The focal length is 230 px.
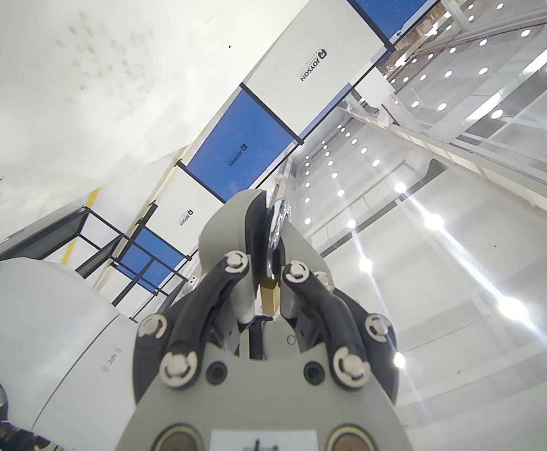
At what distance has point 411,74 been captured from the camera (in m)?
9.420

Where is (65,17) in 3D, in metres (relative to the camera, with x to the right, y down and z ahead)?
(-0.121, -0.120, 0.113)

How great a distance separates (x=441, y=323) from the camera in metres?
6.520

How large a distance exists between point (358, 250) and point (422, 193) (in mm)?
3016

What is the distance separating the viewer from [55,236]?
1835 millimetres

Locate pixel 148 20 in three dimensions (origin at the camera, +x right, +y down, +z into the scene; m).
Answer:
(-0.102, -0.166, 0.167)

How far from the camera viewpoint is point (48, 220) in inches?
66.47

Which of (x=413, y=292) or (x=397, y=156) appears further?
(x=397, y=156)

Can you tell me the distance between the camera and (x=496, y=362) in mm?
5130

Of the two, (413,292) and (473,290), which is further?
(413,292)

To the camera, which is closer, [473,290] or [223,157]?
[223,157]

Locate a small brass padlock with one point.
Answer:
(270,297)

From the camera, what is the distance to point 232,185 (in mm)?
3608

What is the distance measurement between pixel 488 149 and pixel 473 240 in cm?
274.3

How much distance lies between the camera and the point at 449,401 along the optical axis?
569.6cm

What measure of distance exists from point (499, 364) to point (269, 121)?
24.105 ft

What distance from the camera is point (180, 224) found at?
436.8cm

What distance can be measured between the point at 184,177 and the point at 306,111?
226.1 cm
